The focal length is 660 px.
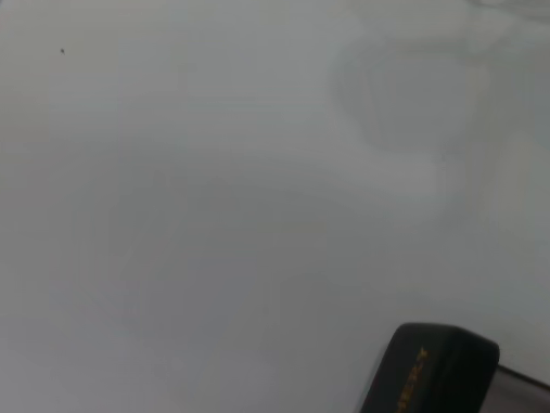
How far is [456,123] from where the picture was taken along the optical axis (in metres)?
0.315

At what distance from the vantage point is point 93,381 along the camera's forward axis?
1.084 feet

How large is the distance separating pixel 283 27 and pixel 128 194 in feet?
0.412

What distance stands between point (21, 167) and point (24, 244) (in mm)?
49

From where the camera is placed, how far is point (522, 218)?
0.292 metres

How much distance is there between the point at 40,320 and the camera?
352mm

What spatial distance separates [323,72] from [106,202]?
0.452ft

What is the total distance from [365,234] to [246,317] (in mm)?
69

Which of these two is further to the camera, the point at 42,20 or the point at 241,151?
the point at 42,20

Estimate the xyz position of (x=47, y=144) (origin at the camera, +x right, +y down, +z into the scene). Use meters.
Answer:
(-0.135, -0.037, 0.389)

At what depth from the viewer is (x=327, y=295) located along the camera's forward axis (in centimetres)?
30.7

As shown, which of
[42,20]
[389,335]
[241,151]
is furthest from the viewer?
[42,20]

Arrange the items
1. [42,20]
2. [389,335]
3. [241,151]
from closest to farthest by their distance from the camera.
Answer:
[389,335] < [241,151] < [42,20]

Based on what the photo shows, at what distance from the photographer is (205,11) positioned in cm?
38.5

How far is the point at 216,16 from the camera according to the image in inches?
15.00

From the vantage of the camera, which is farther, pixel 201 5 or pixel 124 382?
pixel 201 5

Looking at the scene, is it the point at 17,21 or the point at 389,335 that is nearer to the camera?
the point at 389,335

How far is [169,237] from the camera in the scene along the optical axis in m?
0.344

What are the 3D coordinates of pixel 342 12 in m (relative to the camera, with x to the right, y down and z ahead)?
(0.036, -0.104, 0.355)

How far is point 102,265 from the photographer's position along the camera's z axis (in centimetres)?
35.1

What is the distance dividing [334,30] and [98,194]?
158 mm

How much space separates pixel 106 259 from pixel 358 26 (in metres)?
0.182

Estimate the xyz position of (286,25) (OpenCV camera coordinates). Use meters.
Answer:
(0.007, -0.100, 0.364)
